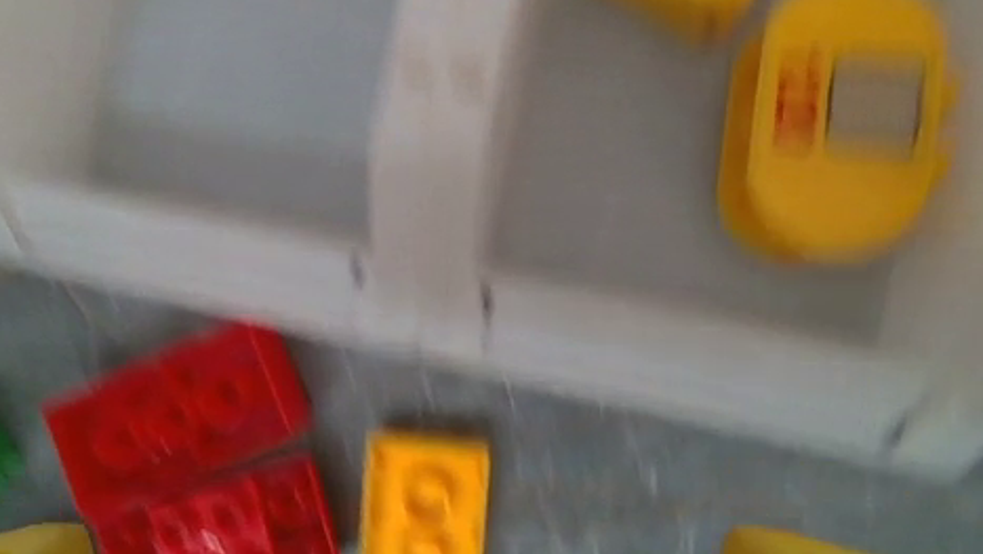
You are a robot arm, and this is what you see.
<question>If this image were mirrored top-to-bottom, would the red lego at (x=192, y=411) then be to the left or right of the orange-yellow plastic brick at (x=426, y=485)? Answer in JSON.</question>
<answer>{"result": "left"}</answer>
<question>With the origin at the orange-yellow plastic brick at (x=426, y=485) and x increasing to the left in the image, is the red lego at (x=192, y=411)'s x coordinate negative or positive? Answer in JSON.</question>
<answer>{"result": "positive"}</answer>
